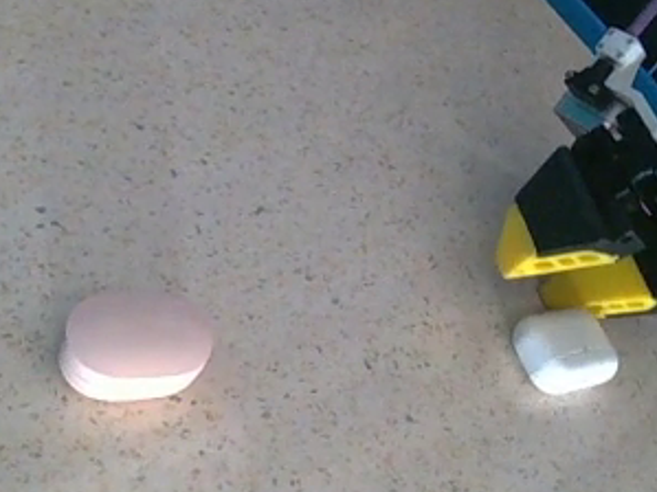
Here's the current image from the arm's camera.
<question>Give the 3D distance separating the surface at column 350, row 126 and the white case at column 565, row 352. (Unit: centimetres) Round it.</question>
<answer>18 centimetres</answer>
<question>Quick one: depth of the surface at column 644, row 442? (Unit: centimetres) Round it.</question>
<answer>46 centimetres</answer>
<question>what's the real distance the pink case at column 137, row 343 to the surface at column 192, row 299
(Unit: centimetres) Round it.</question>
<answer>6 centimetres</answer>
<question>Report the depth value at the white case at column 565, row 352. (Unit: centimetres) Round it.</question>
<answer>44 centimetres</answer>
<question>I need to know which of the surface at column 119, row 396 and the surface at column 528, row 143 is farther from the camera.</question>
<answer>The surface at column 528, row 143</answer>
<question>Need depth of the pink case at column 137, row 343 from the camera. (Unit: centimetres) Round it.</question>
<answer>33 centimetres</answer>
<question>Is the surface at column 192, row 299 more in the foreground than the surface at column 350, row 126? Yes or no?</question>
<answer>Yes</answer>
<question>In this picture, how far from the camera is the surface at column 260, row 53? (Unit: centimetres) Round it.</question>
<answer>52 centimetres</answer>
